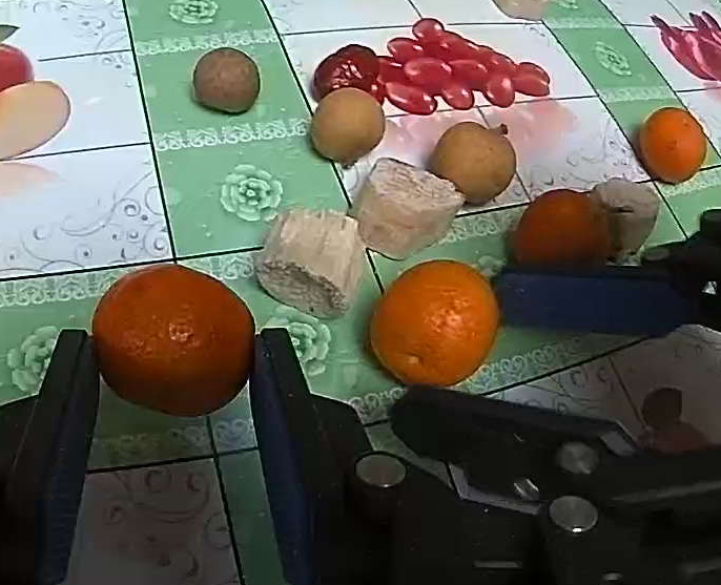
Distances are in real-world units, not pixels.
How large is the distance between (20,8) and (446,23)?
7.28 inches

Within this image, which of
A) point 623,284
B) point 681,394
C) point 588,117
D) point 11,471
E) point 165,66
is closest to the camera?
point 11,471

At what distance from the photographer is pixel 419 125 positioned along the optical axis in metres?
0.232

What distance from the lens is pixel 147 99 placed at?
20.9 cm

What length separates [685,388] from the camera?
200 millimetres

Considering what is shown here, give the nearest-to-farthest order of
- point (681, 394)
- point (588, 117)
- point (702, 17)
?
point (681, 394)
point (588, 117)
point (702, 17)

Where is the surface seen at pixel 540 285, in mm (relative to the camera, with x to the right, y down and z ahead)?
(49, -1, 172)

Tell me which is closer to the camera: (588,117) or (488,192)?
(488,192)

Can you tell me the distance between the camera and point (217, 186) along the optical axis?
0.198m

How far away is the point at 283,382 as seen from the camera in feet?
0.345

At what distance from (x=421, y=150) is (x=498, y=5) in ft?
0.365

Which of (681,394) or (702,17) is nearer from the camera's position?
(681,394)

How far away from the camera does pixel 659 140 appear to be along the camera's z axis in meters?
0.238

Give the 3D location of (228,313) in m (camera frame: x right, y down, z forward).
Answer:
(-0.024, 0.004, 0.116)

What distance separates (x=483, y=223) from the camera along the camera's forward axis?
21.6 cm

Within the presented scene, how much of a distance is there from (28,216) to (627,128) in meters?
0.239

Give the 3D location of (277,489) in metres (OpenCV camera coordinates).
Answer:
(-0.011, 0.030, 0.094)

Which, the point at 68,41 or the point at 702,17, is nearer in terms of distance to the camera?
the point at 68,41

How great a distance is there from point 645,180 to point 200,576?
0.217 metres

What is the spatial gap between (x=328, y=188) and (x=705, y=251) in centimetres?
11.9

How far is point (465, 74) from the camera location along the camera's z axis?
0.252 m

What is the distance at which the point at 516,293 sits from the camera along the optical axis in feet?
0.581

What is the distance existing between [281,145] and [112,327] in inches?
4.66
